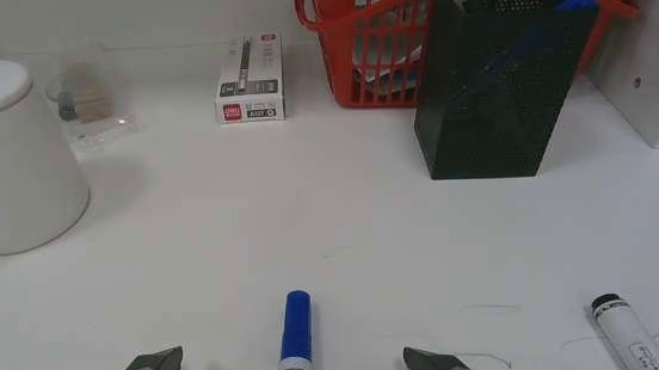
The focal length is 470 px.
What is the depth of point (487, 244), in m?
0.278
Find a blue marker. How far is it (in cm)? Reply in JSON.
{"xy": [297, 333], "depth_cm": 22.4}
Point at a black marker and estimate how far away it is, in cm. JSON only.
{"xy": [629, 344], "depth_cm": 21.1}
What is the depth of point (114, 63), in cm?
52.0
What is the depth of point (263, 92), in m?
0.390
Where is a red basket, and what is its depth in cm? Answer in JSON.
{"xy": [373, 13], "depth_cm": 32.2}
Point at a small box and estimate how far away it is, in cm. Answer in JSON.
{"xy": [251, 79], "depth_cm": 41.1}
